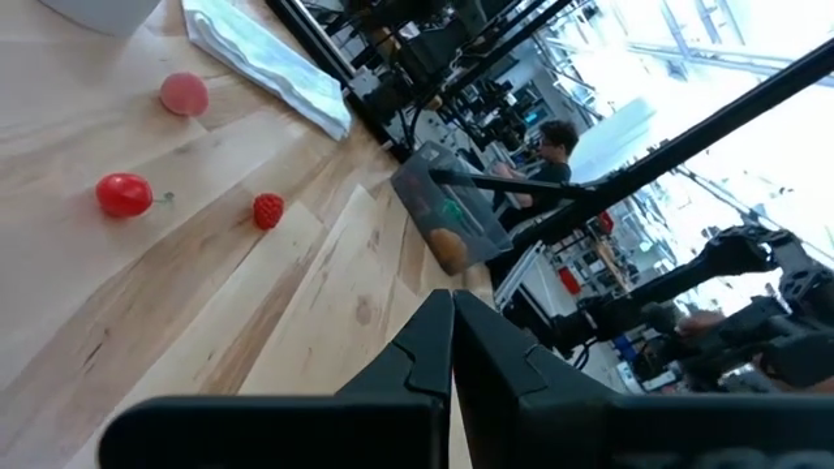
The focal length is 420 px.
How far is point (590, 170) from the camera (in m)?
4.432
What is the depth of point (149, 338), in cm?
21.0
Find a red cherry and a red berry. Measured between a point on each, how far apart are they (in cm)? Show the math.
Red cherry: at (123, 188), depth ≈ 22.3 cm
Red berry: at (267, 207), depth ≈ 32.6 cm
Gap across the image ≈ 4.1 cm
Depth gap = 32.6 - 22.3 = 10.3 cm
Straight-line distance = sqrt(gap across the image^2 + depth gap^2) = sqrt(4.1^2 + 10.3^2) = 11.1 cm
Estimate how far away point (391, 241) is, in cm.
52.4
